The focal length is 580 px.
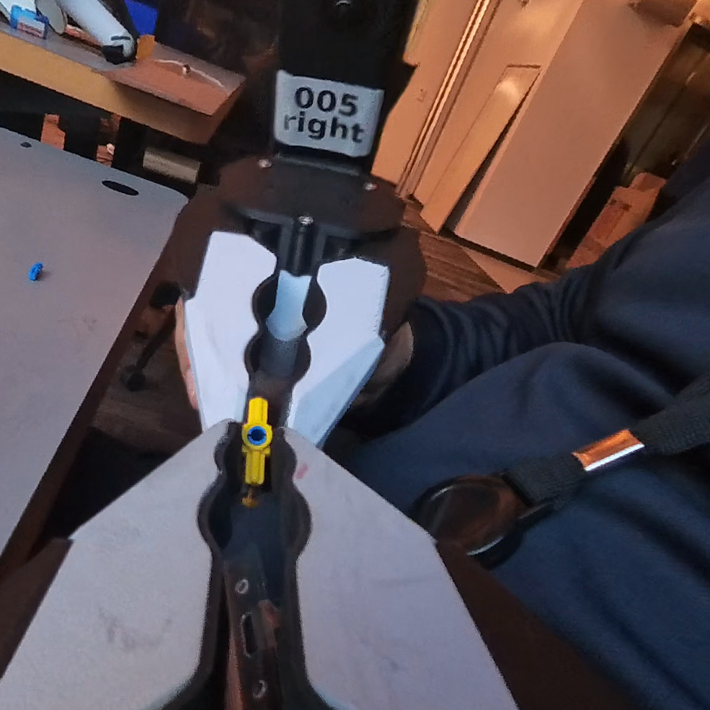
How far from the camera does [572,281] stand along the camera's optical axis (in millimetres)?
393

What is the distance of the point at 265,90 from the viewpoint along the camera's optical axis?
175.9 centimetres

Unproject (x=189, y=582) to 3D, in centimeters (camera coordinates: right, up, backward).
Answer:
(-2.4, -3.4, -7.8)

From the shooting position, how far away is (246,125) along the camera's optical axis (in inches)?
63.95

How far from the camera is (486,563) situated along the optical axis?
0.562 feet

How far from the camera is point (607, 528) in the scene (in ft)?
0.589

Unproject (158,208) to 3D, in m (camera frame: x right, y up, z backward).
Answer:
(-0.191, 0.132, -0.570)

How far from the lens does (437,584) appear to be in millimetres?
84

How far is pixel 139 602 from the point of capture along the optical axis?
0.073 meters

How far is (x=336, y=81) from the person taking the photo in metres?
0.236

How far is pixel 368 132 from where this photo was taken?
9.97 inches

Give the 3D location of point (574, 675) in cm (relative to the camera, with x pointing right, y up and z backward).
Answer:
(2.7, -4.1, -7.2)
